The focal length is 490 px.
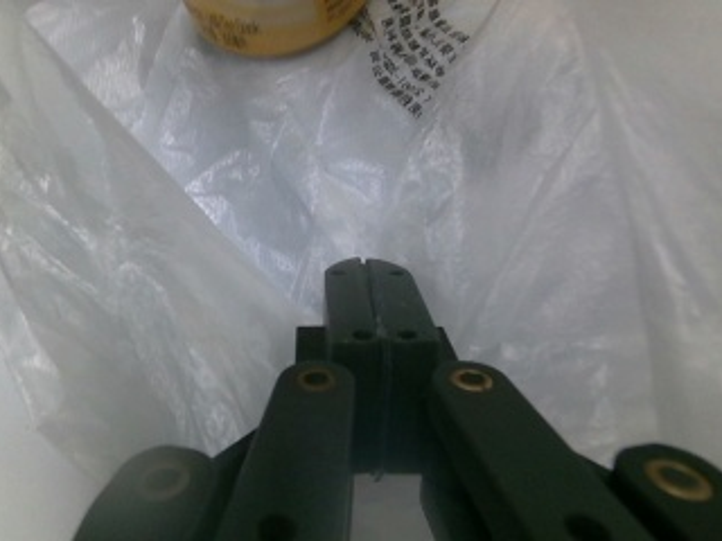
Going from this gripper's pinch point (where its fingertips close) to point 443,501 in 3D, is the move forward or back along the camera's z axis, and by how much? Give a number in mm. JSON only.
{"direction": "back", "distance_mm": 44}

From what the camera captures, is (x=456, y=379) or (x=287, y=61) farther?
(x=287, y=61)

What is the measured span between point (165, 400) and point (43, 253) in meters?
0.048

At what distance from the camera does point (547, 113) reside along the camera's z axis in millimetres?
141

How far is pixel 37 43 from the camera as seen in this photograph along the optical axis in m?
0.150

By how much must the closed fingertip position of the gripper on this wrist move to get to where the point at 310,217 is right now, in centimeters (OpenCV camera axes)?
(-1.2, -1.9, 0.6)

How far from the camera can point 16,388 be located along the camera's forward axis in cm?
10.2

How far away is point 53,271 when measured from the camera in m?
0.110

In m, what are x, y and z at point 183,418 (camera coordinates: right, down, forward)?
(-0.038, 0.031, 0.101)

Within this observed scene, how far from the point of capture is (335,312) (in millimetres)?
86

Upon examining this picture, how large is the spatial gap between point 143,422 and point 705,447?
12.1 cm

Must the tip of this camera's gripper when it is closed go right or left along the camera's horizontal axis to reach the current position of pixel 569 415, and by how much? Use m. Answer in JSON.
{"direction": "right", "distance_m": 0.041}

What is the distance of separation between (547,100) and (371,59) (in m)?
0.052

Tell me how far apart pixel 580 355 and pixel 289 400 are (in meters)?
0.063

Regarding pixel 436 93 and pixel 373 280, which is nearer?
pixel 373 280

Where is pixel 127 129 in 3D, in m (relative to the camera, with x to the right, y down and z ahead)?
(-0.066, -0.040, 0.134)

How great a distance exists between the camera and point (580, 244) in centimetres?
12.5

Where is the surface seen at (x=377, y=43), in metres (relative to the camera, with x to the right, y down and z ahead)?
(0.005, -0.069, 0.149)

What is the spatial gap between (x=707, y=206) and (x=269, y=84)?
4.72 inches

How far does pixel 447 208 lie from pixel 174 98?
0.088m

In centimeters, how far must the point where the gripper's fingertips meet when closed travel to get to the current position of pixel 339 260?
1.0

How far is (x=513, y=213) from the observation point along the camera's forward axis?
0.384ft

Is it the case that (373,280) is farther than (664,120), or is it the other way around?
(664,120)

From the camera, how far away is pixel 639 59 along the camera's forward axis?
138 millimetres

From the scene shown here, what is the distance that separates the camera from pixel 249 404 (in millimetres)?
101
